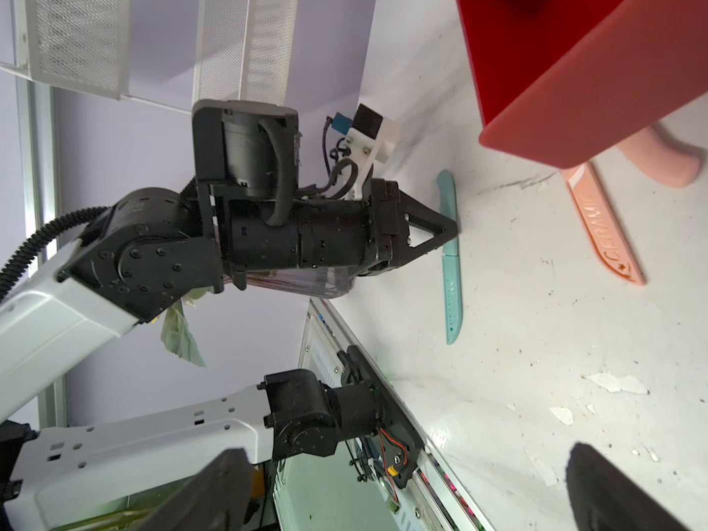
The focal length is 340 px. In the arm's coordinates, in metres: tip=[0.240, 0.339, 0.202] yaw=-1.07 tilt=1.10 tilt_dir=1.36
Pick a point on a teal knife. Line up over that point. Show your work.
Teal knife: pixel (450, 270)
Where the gripper would land: (667, 397)
Offset right in the picture ~ -0.180 m
Offset up in the picture ~ 0.093 m
Picture right, in the arm's axes = (cos(yaw), sin(yaw)) = (cos(-1.07), sin(-1.07)) = (0.480, -0.877)
Picture up, in the arm's axes = (-sin(yaw), cos(yaw)) = (0.877, 0.480)
Move = offset right * picture right + offset up * picture up = -0.180 * (0.480, -0.877) + 0.093 * (0.877, 0.480) = (-0.005, 0.203) m
Goal = tip + move = (0.240, 0.339) + (-0.005, 0.203) = (0.235, 0.542) m
Length of the move = sqrt((-0.005)**2 + 0.203**2) = 0.203 m
Already lined up (within 0.02 m)? 0.203 >= 0.02, so no
